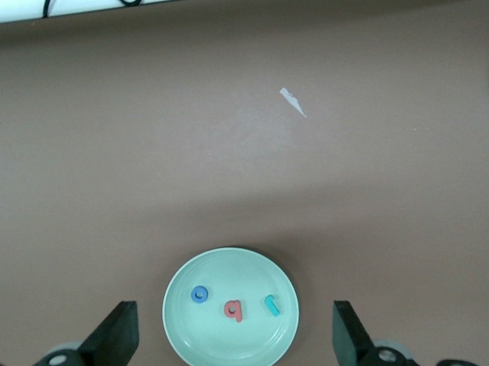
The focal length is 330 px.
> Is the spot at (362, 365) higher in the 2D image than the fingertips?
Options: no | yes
no
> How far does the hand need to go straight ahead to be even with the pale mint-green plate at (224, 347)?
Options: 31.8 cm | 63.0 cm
31.8 cm
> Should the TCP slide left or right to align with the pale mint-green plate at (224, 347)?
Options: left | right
left
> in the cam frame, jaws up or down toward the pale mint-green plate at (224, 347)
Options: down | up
down
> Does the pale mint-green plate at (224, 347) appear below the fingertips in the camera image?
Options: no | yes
yes
